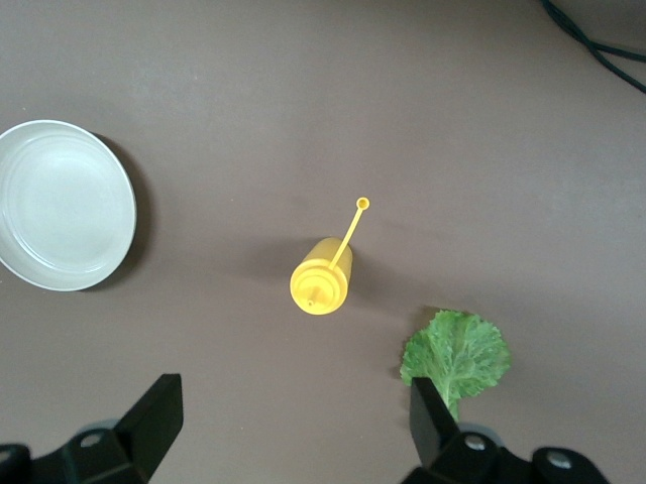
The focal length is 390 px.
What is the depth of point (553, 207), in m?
0.425
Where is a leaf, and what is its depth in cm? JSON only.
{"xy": [460, 352], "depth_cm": 44.1}
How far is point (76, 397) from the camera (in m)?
0.518
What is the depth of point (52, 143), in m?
0.455
